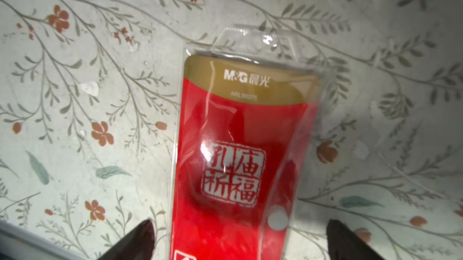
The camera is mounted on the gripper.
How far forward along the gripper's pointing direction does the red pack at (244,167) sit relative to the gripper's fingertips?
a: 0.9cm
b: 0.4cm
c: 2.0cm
c

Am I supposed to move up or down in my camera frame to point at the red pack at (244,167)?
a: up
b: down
a

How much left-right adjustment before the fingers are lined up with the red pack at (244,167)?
Right by 0.3cm

